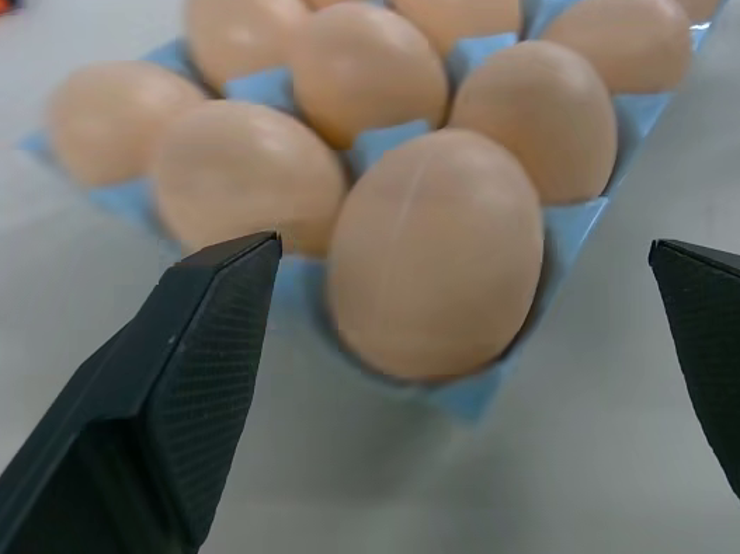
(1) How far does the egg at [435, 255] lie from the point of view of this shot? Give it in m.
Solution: Depth: 0.093 meters.
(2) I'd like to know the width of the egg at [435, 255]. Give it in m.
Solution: I'd put it at 0.039 meters.
